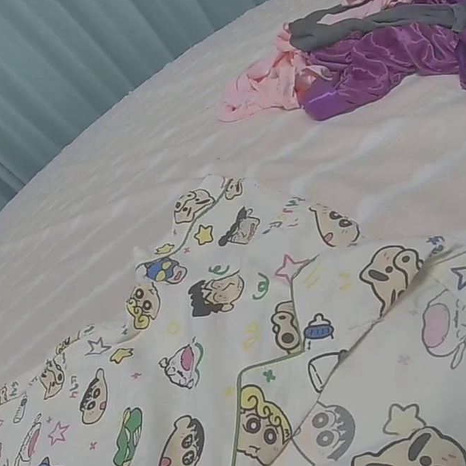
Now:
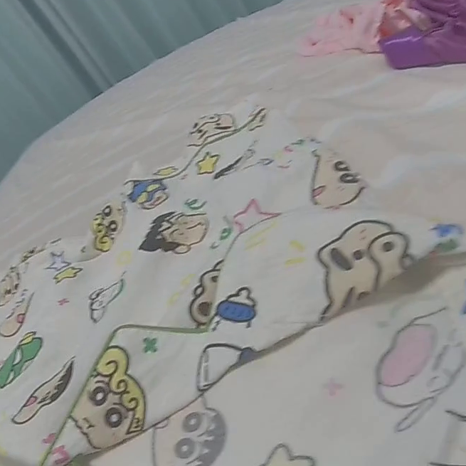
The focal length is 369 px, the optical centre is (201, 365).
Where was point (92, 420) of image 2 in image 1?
[257, 445]
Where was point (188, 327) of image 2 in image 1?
[284, 355]
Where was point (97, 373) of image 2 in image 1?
[244, 409]
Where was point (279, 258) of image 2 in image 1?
[332, 291]
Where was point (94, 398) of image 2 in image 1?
[250, 428]
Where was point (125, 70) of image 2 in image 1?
[32, 164]
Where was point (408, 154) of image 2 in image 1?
[370, 193]
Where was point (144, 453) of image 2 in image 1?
[296, 455]
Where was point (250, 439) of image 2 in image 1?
[369, 411]
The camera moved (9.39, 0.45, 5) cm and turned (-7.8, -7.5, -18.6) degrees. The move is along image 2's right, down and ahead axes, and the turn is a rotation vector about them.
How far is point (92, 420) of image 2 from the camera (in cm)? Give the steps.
In image 1: (257, 445)
Lens distortion: small
With the camera's turn undone = (257, 445) rotated by (7.8, 7.5, 18.6) degrees = (284, 417)
Disparity in x = 284 − 92 = 192 px
Pixels from centre = 284 − 201 = 83 px
Depth = (focal length × move right − pixels from centre × move ahead) / disparity = (369 × 9.39 − 83 × 5) / 192 = (3464.91 − 415) / 192 = 3049.91 / 192 = 15.9 cm
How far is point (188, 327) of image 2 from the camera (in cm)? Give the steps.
In image 1: (284, 355)
Lens distortion: small
With the camera's turn undone = (284, 355) rotated by (7.8, 7.5, 18.6) degrees = (344, 340)
Disparity in x = 344 − 188 = 156 px
Pixels from centre = 344 − 201 = 143 px
Depth = (focal length × move right − pixels from centre × move ahead) / disparity = (369 × 9.39 − 143 × 5) / 156 = (3464.91 − 715) / 156 = 2749.91 / 156 = 17.6 cm
